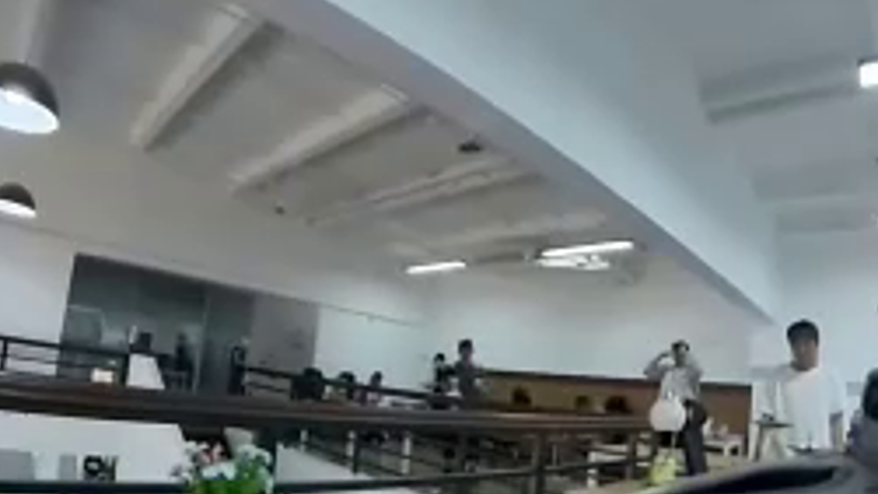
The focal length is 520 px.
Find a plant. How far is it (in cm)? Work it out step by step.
Pixel: (218, 478)
Edge pixels: (180, 474), (271, 474)
Size in the image = 271 - 180 = 91 px
Physical size ~ 16.0 cm
Depth = focal length * physical size / size in the image = 520 * 16.0 / 91 = 91.4 cm
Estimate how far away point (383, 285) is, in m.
7.002
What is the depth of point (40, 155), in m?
4.902
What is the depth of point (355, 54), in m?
1.601
